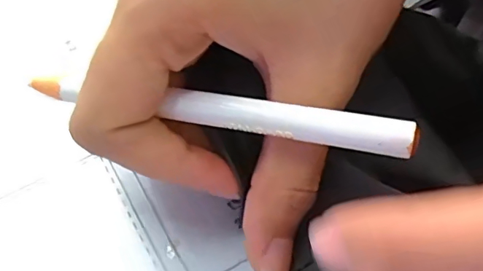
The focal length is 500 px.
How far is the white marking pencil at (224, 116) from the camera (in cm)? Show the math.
Opposite edges: (36, 77), (417, 141)
Real size across the view: about 10.6 cm
Size in pixels = sqrt((417 - 36)^2 + (141 - 77)^2) = 386 px
Distance = focal length * real size / size in pixels = 500 * 10.6 / 386 = 13.7 cm
